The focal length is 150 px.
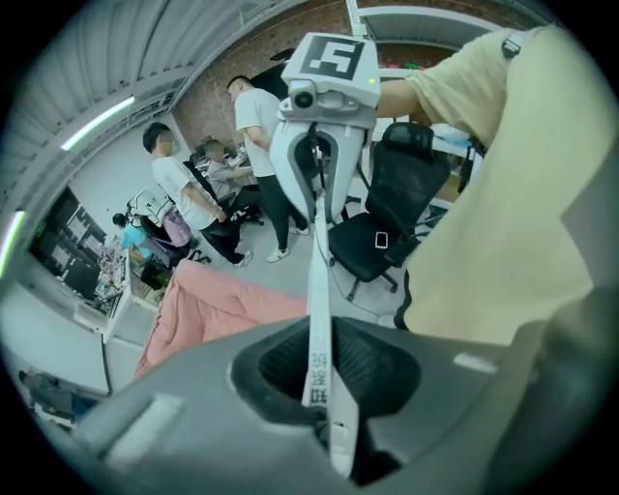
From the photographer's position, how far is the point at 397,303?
1.110 meters

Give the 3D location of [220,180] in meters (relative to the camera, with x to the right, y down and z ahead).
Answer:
(-1.064, -0.721, 1.363)

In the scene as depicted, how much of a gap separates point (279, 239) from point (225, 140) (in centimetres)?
238.0

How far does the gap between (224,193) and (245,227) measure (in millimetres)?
653

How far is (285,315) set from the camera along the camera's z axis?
2.108 feet

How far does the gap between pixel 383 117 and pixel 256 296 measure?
1.287 m

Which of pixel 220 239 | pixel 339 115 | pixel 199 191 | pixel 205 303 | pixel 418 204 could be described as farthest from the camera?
pixel 220 239

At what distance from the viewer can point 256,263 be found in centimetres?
160.6

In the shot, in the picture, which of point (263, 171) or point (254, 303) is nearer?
point (254, 303)

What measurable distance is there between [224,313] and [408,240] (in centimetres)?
104.3

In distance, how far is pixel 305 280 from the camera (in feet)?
4.596

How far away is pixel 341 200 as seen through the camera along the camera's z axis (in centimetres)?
13.2

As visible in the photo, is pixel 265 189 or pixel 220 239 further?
pixel 220 239

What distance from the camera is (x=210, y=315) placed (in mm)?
600

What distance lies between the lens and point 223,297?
61.9cm

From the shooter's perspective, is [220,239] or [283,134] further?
[220,239]

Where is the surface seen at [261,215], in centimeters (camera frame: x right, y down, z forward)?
(-83.6, -46.3, 212.3)

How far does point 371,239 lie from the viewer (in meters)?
1.006

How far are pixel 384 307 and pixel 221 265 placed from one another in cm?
187.7

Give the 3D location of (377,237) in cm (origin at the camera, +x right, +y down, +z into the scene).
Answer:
(44.1, -5.8, 100.8)

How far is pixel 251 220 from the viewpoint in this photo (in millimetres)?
2011

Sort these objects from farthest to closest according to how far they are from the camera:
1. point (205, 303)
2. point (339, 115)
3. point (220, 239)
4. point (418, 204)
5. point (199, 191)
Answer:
point (220, 239) → point (199, 191) → point (418, 204) → point (205, 303) → point (339, 115)

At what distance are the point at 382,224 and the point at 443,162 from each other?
1.963 ft
